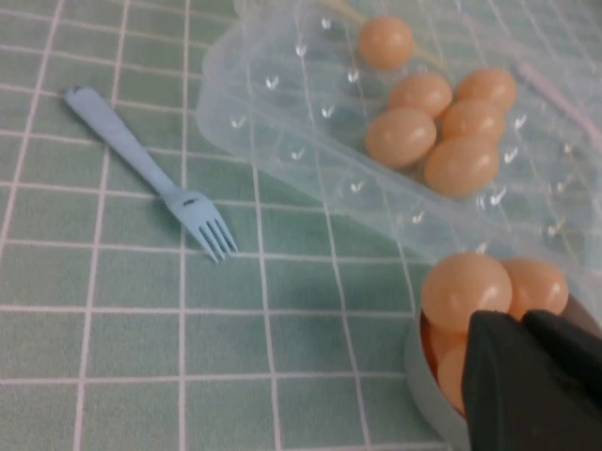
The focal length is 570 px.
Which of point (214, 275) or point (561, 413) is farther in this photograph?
point (214, 275)

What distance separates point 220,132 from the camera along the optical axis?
369 millimetres

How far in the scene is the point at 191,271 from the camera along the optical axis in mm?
325

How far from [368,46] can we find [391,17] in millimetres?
28

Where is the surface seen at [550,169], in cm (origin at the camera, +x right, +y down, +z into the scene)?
(19.5, -4.9, 45.5)

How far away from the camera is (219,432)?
28.0cm

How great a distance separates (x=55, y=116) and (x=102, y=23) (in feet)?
0.336

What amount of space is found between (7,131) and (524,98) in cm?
40.4

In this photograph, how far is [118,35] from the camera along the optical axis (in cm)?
42.3

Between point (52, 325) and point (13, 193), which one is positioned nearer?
point (52, 325)

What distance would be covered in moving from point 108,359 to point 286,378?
0.297 ft

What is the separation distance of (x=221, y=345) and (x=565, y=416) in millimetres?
247

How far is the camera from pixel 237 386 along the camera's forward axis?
0.966ft

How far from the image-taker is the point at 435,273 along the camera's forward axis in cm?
29.2

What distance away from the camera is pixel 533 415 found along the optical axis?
0.241 feet

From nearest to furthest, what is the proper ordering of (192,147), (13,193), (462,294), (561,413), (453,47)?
(561,413) → (462,294) → (13,193) → (192,147) → (453,47)

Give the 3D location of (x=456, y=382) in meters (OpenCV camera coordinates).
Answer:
(0.073, 0.072, 0.273)

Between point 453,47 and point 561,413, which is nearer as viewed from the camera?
point 561,413

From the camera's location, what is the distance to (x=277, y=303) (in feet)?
1.072

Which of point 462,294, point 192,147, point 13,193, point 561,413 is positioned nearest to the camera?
point 561,413

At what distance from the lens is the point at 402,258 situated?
0.367 metres

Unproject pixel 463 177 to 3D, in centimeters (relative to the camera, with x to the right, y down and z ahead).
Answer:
(10.7, -3.6, 38.3)

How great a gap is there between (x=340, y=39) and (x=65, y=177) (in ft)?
0.857
